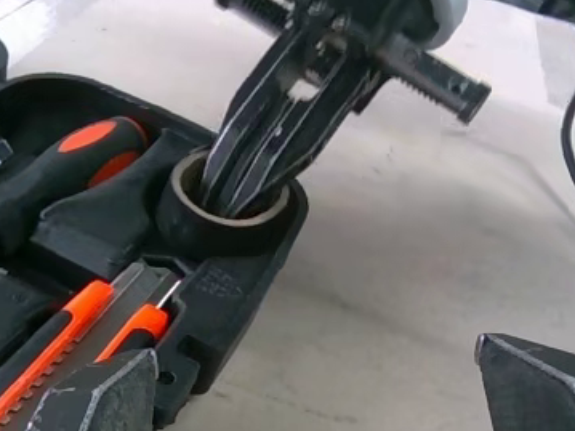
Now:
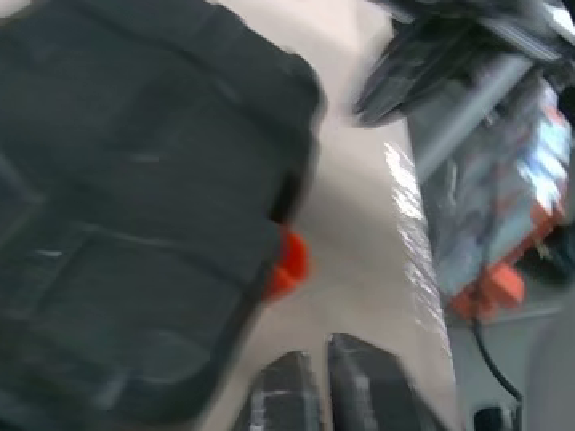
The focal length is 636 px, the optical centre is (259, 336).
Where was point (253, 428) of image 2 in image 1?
on the gripper
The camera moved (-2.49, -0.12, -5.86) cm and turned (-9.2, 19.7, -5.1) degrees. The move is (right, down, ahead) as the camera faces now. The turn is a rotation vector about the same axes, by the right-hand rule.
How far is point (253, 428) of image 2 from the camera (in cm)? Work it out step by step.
Match in image 1: it moves with the camera, so can't triangulate
Depth ≈ 7.3 cm
